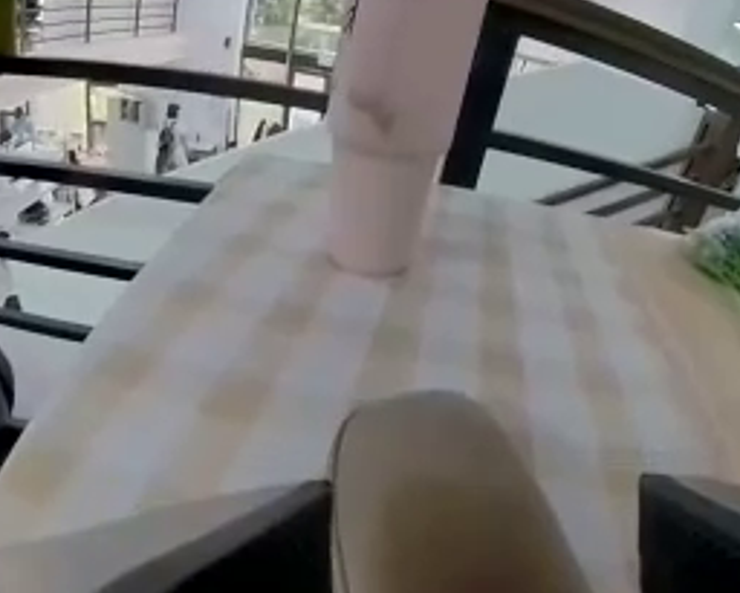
Please tell me whether the surface at (284, 94) or the surface at (310, 282) is farther from the camera. the surface at (284, 94)
How far back from the lens is the surface at (362, 183)? approximately 0.298 meters
From where this photo was taken, how far away is the surface at (674, 221)? approximately 2.130 meters
Give me the range from the camera to the surface at (536, 316). approximately 0.322 meters
